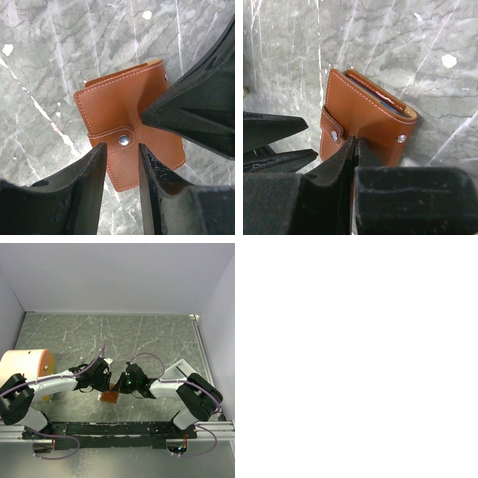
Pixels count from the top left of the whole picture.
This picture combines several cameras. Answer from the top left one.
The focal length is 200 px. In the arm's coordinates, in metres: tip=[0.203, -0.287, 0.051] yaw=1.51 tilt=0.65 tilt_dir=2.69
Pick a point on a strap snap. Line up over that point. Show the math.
Strap snap: at (124, 138)
Spot straight below the gripper: (124, 138)
Offset right in the picture ≈ -0.001 m
Offset up in the picture ≈ -0.001 m
Picture right, in the arm's axes = (cos(yaw), sin(yaw)) = (cos(1.51), sin(1.51)) = (0.061, 0.998)
Picture up, in the arm's axes = (-sin(yaw), cos(yaw)) = (-0.998, 0.061)
Move = offset right × picture right + offset up × picture up = -0.001 × (0.061, 0.998) + (-0.001) × (-0.998, 0.061) = (0.001, -0.001) m
Target = tip + move = (0.203, -0.287) + (0.001, -0.001) = (0.204, -0.288) m
Length of the move = √(0.001² + (-0.001)²) = 0.001 m
Already lined up (within 0.02 m)? 0.001 < 0.02, so yes
